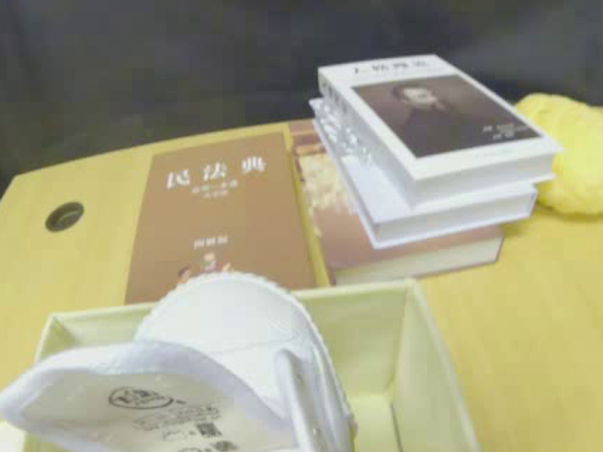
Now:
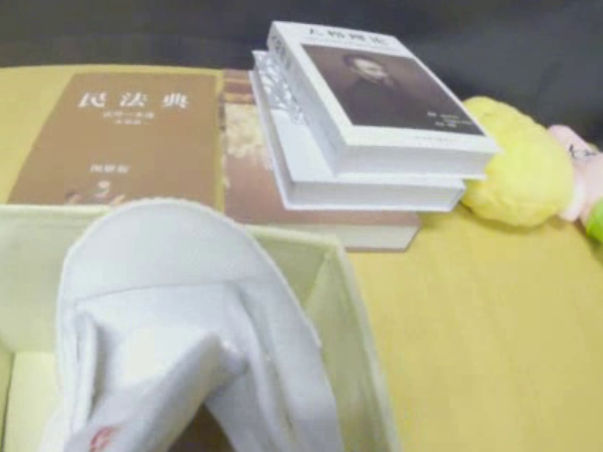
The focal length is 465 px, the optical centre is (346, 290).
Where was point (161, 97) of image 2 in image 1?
[238, 163]
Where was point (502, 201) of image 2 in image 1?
[577, 194]
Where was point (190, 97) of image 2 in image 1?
[265, 158]
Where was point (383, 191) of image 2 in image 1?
[461, 212]
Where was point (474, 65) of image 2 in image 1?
[523, 62]
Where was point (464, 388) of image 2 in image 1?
[575, 382]
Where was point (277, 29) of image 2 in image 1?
[324, 75]
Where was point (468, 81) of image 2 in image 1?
[521, 79]
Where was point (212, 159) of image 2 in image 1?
[300, 214]
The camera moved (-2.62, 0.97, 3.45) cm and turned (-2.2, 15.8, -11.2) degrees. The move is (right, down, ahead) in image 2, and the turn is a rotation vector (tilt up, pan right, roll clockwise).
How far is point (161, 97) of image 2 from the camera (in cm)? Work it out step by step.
In image 1: (238, 163)
Lens distortion: too large to triangulate
Depth by eye ≈ 42.0 cm
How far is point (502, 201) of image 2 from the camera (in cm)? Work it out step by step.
In image 1: (577, 194)
Lens distortion: too large to triangulate
Depth by eye ≈ 46.6 cm
